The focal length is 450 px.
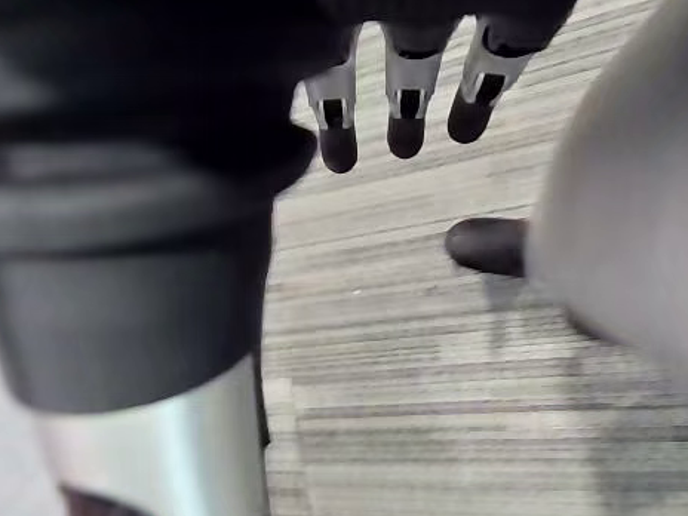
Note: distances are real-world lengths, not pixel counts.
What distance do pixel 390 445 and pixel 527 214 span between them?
0.376 m

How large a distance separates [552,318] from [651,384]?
0.415 feet

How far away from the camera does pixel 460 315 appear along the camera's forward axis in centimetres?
60.7

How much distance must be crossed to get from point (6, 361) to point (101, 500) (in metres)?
0.032

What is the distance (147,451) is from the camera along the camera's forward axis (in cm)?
8.7

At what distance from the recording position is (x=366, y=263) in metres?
0.664

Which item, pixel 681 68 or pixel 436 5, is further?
pixel 681 68

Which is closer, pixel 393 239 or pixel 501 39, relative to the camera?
pixel 501 39

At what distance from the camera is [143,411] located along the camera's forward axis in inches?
3.33

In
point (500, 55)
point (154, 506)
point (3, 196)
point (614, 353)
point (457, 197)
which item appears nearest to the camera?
point (3, 196)

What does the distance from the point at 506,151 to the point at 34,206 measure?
1.938 feet

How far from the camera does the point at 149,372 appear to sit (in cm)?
8.3

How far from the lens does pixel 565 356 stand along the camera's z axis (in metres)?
0.553

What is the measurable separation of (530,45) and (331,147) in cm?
8.4

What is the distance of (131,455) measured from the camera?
8.7 cm

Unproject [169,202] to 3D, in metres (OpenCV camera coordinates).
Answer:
(-0.027, -0.009, 0.068)

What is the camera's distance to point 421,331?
630 millimetres

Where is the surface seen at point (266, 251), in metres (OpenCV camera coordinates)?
(-0.015, -0.001, 0.088)

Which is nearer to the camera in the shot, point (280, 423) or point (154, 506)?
point (154, 506)

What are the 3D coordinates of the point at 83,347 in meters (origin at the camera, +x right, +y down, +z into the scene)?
(-0.045, 0.015, 0.078)

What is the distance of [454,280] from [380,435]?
0.251 meters

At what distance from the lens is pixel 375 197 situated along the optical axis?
658 millimetres

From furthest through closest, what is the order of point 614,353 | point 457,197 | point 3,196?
point 457,197
point 614,353
point 3,196
